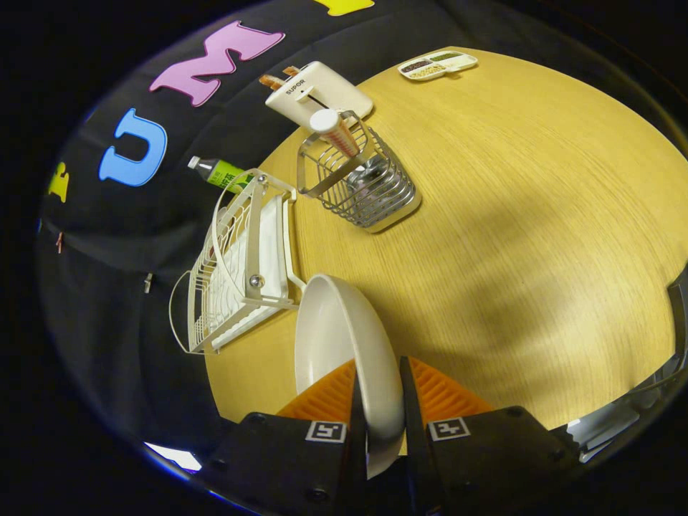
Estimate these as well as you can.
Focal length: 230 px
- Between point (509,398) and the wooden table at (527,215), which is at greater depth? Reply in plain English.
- The farther one is the wooden table at (527,215).
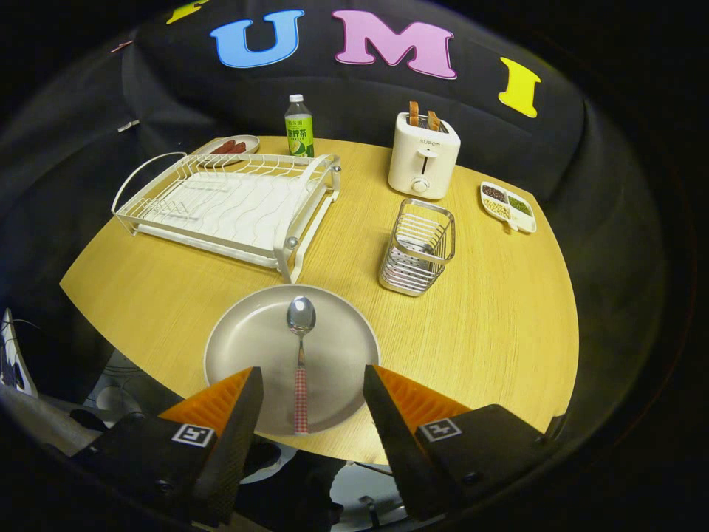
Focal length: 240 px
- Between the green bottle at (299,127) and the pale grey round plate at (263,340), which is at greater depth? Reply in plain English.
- The farther one is the green bottle.
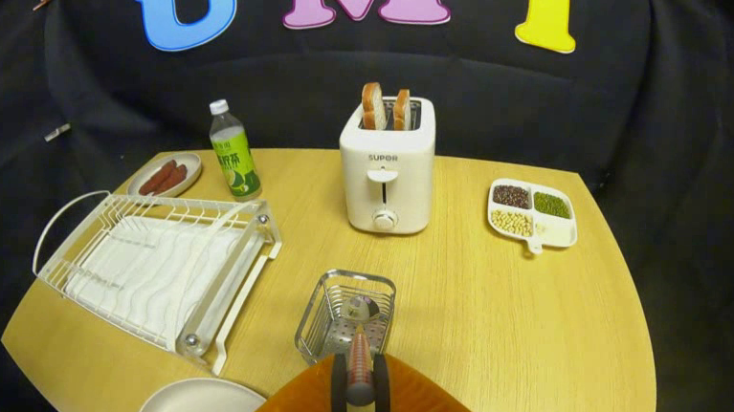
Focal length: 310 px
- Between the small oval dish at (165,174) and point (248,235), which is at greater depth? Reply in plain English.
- The farther one is the small oval dish at (165,174).
